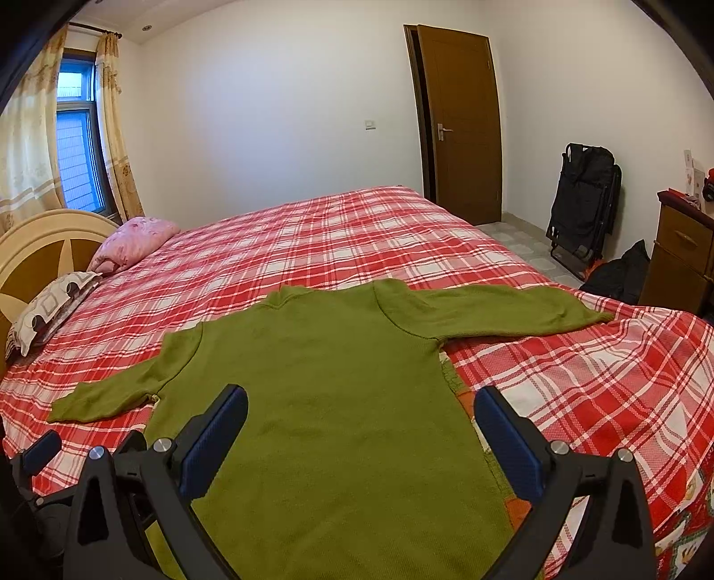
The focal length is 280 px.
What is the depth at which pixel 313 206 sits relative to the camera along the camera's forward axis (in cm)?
123.4

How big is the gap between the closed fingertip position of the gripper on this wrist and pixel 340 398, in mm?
179

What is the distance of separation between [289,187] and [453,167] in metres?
1.46

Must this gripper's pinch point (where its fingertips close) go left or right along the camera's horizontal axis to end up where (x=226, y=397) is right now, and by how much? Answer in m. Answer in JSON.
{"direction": "left", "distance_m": 0.055}

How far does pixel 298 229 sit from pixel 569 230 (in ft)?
5.92

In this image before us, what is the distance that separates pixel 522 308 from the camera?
0.38 metres

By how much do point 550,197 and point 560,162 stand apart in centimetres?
35.8

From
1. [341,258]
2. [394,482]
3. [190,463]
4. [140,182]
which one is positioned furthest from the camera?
[140,182]

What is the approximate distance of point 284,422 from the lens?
27.3 cm

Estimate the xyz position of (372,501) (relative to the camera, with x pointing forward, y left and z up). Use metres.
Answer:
(0.195, -0.011, -0.168)

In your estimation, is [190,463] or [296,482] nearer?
[190,463]

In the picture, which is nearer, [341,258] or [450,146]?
[341,258]

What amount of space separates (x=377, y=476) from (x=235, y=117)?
249.6 centimetres

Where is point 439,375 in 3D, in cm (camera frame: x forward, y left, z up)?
(30.2, -9.2, -7.9)

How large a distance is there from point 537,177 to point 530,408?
2506mm

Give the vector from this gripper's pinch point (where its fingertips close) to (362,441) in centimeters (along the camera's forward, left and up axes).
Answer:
(11.8, -0.1, -9.5)

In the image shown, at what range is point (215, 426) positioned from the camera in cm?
8.3

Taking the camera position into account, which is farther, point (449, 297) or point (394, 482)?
point (449, 297)

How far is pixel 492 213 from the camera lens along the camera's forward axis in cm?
248.7

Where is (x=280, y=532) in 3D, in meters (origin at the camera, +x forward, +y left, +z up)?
(0.171, 0.069, -0.195)

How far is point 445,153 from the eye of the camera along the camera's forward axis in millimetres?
2065

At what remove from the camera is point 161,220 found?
1349 millimetres

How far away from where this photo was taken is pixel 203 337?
1.381 feet

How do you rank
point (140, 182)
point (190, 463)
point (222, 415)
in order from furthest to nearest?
point (140, 182) → point (222, 415) → point (190, 463)

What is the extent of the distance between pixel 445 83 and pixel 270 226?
2.08m

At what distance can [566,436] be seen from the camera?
0.20 meters

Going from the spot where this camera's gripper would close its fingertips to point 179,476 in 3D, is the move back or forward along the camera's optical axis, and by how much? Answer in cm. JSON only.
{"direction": "back", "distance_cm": 7.1}
